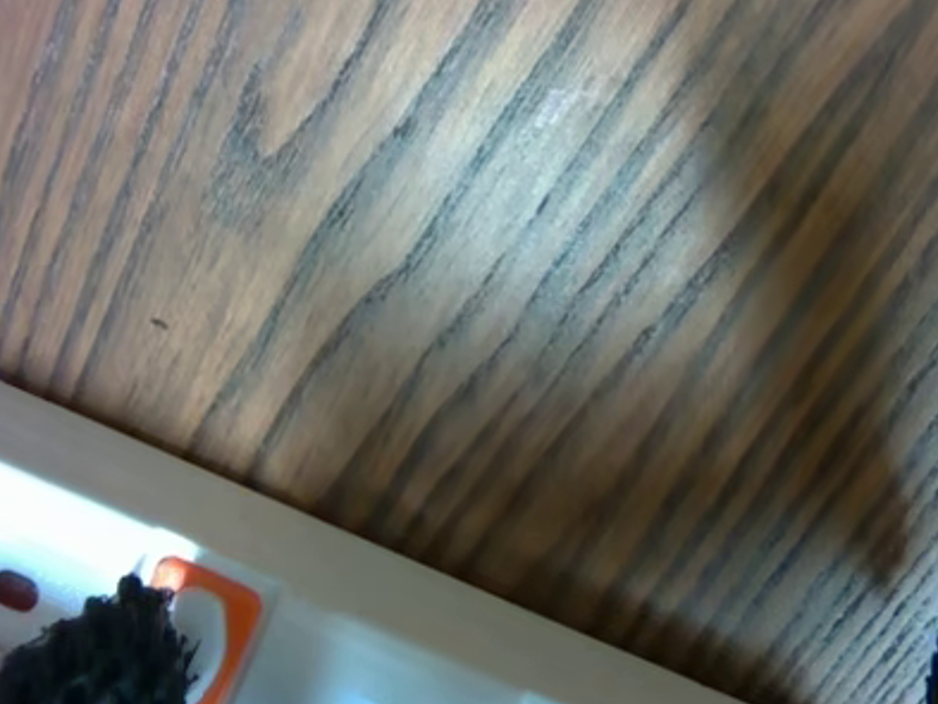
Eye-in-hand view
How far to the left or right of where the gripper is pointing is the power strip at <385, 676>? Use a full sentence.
The left-right offset of the power strip at <385, 676> with respect to the end effector is 2.5 centimeters left.
